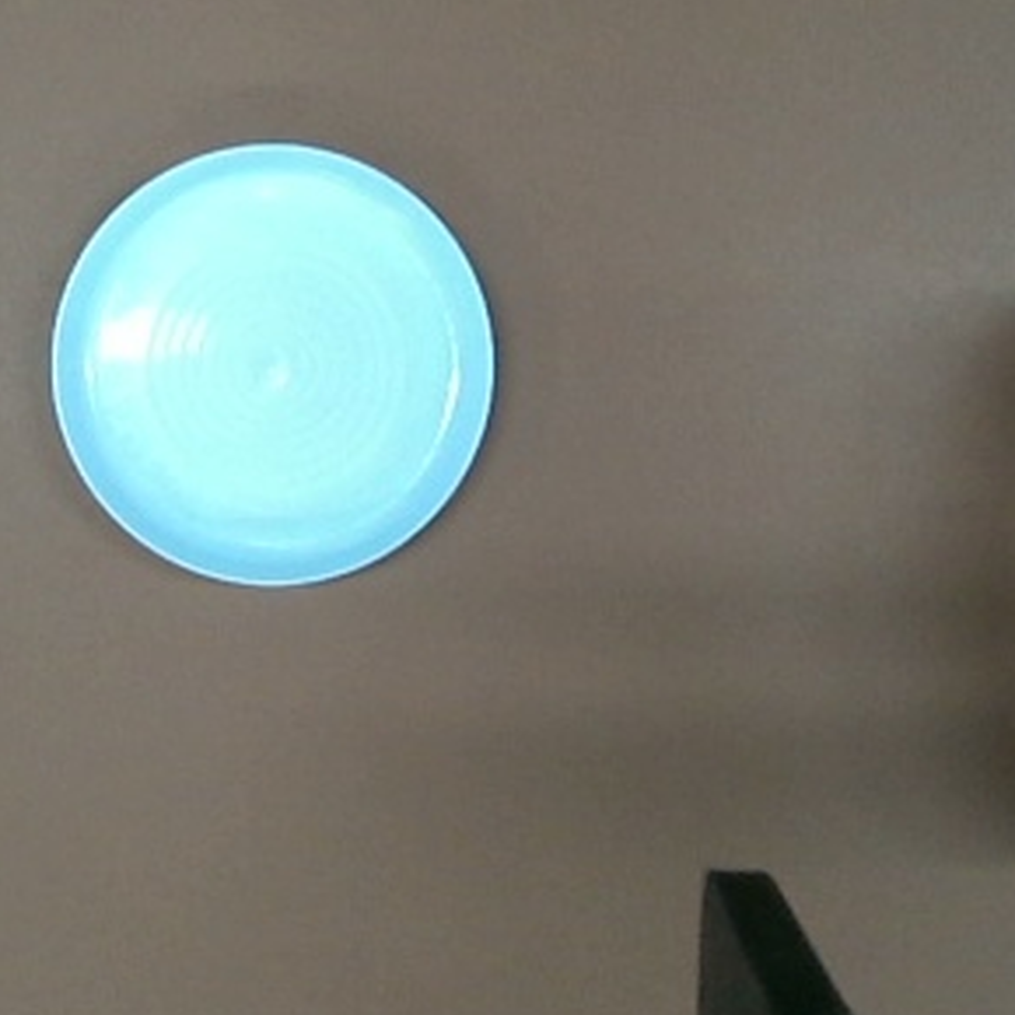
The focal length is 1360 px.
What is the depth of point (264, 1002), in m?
0.587
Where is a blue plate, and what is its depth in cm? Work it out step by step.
Location: (271, 323)
Edge pixels: (54, 364), (491, 364)
Size in pixels = 491 − 54 = 437 px
True size ≈ 18.5 cm
Distance = focal length × true size ÷ size in pixels = 1360 × 18.5 ÷ 437 = 57.6 cm
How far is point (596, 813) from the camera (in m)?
0.595
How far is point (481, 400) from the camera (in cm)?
58.0
